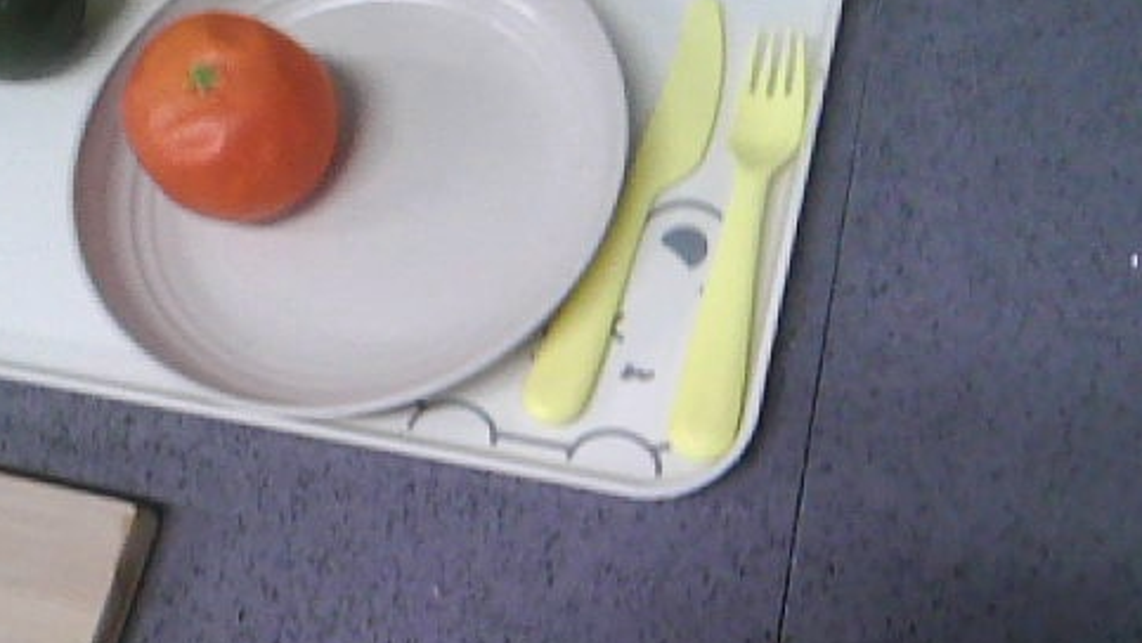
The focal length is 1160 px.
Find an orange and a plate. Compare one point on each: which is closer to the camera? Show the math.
Orange: pixel (228, 102), depth ≈ 37.7 cm
Plate: pixel (459, 213), depth ≈ 41.6 cm
Depths: 37.7 < 41.6
Answer: orange
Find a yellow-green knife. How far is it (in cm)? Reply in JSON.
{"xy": [571, 355], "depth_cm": 38.6}
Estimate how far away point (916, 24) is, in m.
0.416
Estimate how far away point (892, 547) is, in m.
0.364
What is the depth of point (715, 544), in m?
0.372
